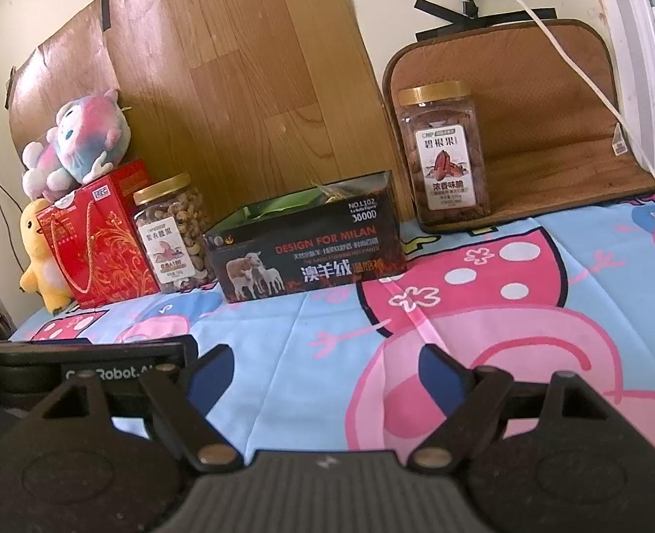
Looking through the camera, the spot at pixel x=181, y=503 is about 44 millimeters away.
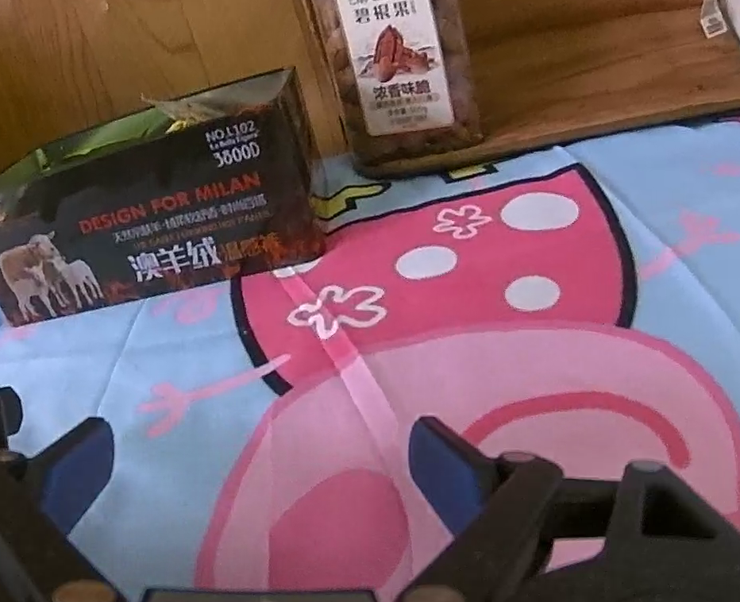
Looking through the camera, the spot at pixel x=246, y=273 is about 290 millimeters away.
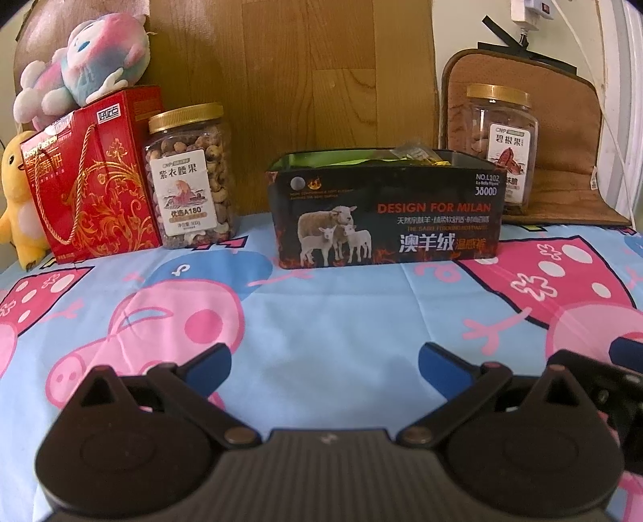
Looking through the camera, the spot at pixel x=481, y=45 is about 295 millimeters away.
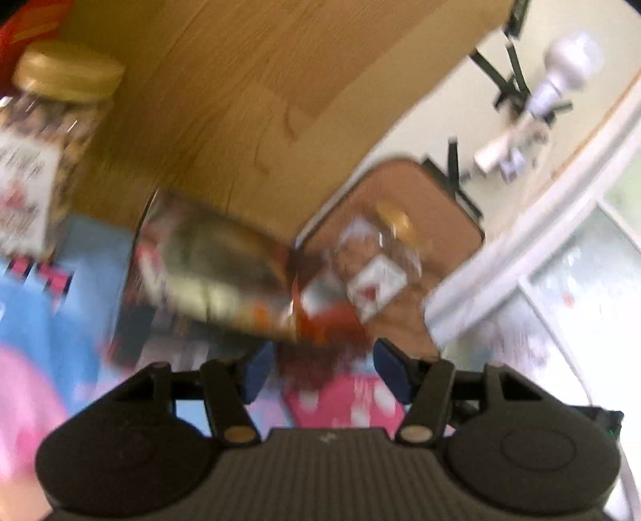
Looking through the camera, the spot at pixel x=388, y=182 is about 369 millimeters away.
